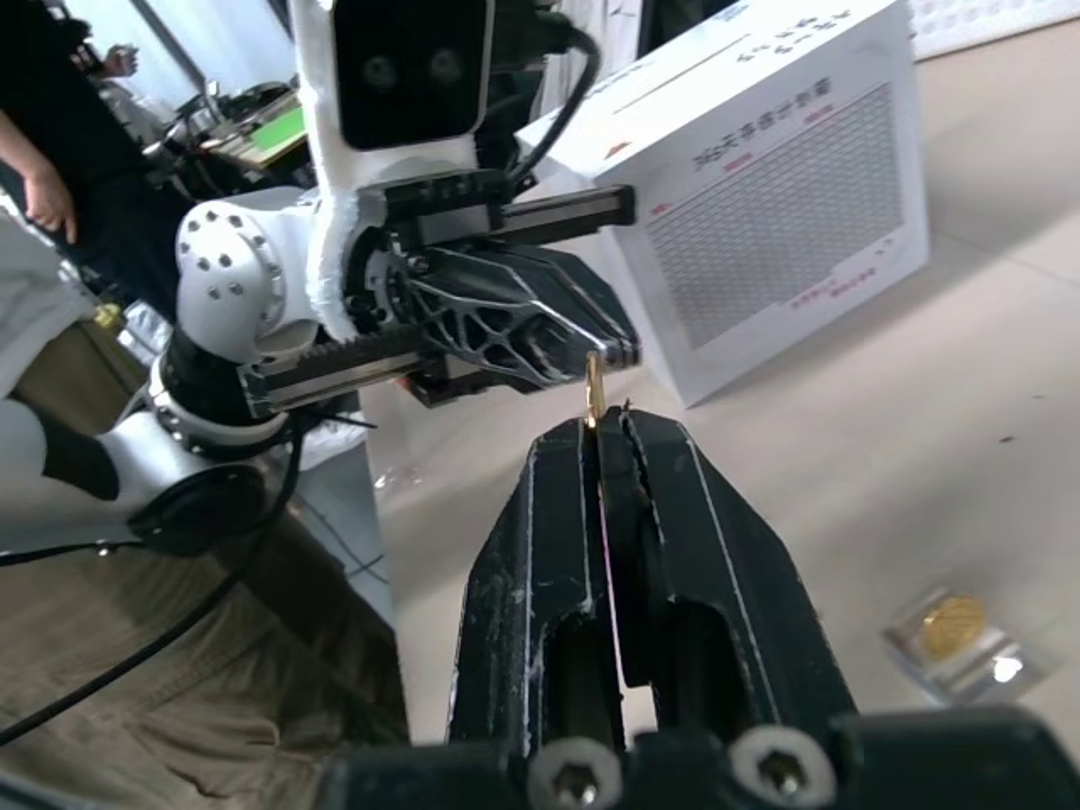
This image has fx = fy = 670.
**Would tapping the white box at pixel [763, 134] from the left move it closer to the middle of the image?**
No

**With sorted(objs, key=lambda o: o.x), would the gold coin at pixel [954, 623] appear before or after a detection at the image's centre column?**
After

